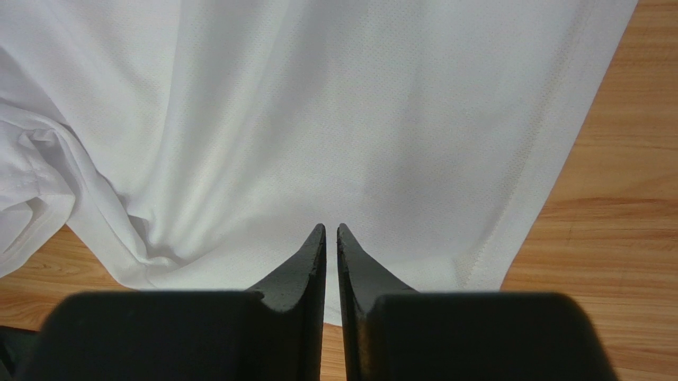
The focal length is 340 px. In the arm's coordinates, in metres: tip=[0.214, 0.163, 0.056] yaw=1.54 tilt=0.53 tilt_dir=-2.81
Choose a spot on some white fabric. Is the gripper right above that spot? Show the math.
White fabric: pixel (318, 103)
Where the gripper would land: (351, 189)
Gap right in the image ≈ -0.017 m
Gap up in the image ≈ 0.046 m
Image right, in the arm's axes = (cos(yaw), sin(yaw)) = (cos(1.54), sin(1.54)) = (0.031, 1.000)
Image up, in the arm's axes = (-sin(yaw), cos(yaw)) = (-1.000, 0.031)
Move = gap right * image right + gap up * image up = -0.017 * (0.031, 1.000) + 0.046 * (-1.000, 0.031) = (-0.047, -0.016) m
Target = tip + move = (0.214, 0.163) + (-0.047, -0.016) = (0.167, 0.147) m
Length of the move = sqrt((-0.047)^2 + (-0.016)^2) = 0.050 m
Lined up (within 0.02 m)? 0.050 >= 0.02, so no
